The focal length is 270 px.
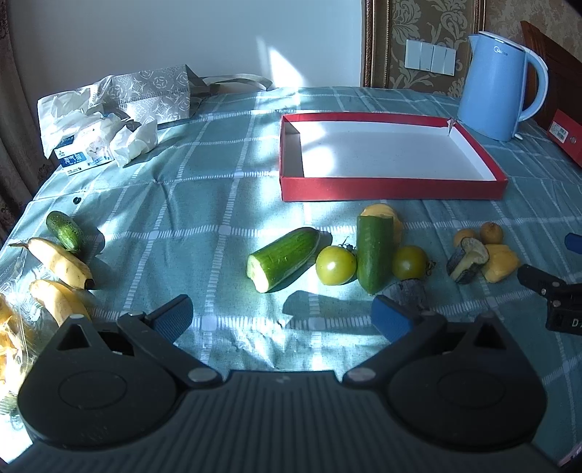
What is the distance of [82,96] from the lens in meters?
0.40

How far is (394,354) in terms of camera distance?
67 millimetres

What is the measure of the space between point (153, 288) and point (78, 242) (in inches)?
4.98

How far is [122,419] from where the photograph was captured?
0.128 ft

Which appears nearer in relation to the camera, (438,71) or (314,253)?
(314,253)

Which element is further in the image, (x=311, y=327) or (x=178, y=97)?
(x=178, y=97)

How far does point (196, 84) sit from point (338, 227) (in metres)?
0.48

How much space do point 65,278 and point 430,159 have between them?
19.98 inches

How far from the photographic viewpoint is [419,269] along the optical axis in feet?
0.69

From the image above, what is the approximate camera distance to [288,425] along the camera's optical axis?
1.73 inches

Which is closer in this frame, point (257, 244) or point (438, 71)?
point (257, 244)

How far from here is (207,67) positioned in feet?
2.29

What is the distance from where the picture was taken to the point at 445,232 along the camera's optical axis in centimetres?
26.6

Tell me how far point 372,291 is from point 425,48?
0.74 m

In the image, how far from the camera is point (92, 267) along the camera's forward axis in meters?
0.26

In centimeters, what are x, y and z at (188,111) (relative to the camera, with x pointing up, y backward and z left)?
(23.9, -48.4, 18.7)

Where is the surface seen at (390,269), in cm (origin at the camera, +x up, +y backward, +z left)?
(-3.4, -22.0, -9.4)
